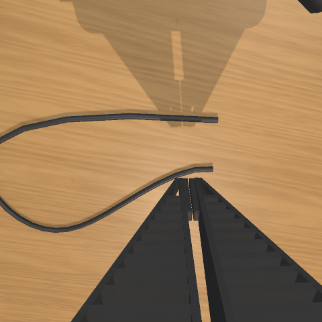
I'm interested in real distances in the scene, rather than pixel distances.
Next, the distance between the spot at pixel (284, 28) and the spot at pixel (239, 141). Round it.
6 cm.
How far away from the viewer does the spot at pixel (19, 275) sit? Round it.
21 cm.
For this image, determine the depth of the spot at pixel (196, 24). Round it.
13 cm.
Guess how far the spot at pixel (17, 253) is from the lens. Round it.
20 cm.
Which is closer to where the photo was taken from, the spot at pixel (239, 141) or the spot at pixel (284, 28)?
The spot at pixel (284, 28).
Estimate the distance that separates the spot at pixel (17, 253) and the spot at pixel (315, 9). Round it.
23 cm.
